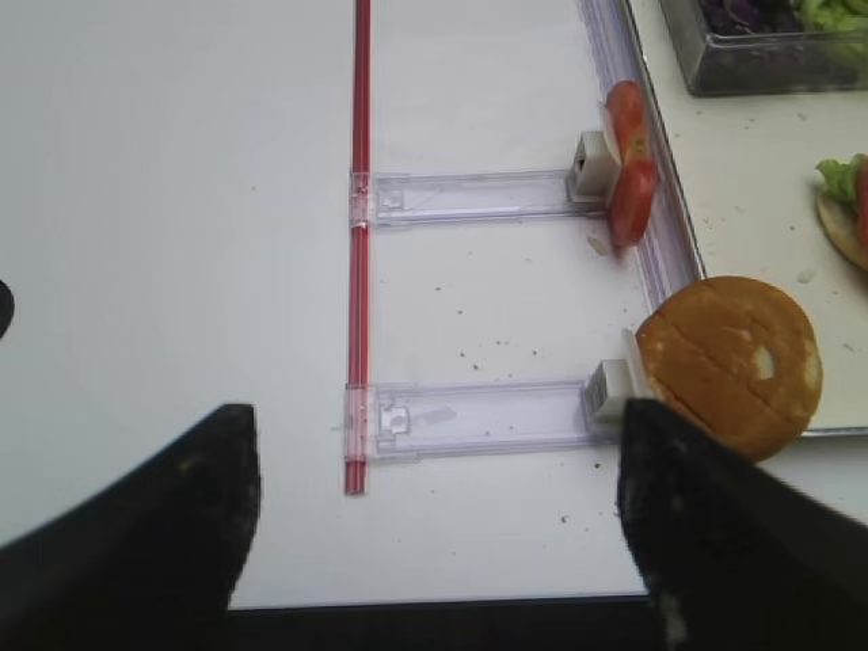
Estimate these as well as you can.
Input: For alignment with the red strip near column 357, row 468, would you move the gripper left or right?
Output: left
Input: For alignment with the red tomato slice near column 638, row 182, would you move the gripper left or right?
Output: right
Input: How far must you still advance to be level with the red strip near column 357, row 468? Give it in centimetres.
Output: approximately 17.1 cm
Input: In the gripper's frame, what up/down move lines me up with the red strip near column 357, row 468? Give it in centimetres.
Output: down 12.9 cm
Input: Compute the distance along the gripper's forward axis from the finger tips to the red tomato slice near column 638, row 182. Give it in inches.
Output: approximately 9.2 in
